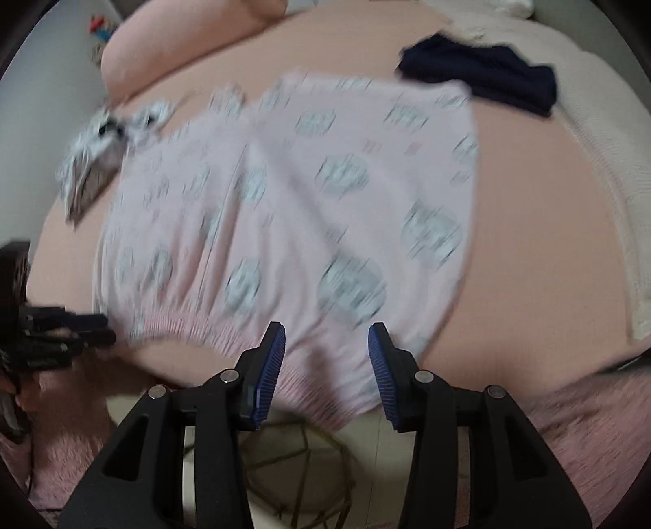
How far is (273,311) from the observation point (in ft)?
0.571

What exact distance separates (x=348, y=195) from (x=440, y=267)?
0.092 metres

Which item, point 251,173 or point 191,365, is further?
point 251,173

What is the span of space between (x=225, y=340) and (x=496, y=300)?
199 millimetres

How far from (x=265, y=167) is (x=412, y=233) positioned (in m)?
0.151

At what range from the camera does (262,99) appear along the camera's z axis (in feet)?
0.953

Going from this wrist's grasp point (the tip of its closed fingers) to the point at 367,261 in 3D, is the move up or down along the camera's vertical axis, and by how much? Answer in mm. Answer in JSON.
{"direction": "up", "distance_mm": 40}

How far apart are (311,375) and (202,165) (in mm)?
252

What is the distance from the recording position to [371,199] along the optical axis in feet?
0.631

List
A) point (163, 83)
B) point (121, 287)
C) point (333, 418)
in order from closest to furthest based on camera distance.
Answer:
point (333, 418), point (121, 287), point (163, 83)

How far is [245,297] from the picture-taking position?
0.182 meters

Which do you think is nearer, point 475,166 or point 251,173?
point 475,166

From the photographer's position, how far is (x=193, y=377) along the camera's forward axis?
0.555 ft

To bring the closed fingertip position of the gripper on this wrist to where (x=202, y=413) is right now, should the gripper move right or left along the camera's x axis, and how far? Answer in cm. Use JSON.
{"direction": "left", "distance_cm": 3.7}

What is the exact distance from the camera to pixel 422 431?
0.053 metres

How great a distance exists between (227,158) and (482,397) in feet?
0.958

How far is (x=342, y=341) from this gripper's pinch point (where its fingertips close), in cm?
3.3

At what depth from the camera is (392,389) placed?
76 mm

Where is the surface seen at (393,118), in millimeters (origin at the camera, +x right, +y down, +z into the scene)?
(77, -160, 228)

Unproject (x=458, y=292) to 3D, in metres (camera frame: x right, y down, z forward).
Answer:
(0.092, 0.017, 0.152)

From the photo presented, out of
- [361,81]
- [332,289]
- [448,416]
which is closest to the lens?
[448,416]

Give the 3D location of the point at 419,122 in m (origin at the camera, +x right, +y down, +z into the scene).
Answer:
(0.103, -0.153, 0.219)

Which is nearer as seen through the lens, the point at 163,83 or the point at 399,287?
the point at 399,287

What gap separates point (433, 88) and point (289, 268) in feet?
0.958

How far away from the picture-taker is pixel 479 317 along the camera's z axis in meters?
0.142

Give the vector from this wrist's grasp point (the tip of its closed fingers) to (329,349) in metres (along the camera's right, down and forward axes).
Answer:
(0.004, 0.017, 0.028)

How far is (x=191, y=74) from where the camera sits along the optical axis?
0.502m
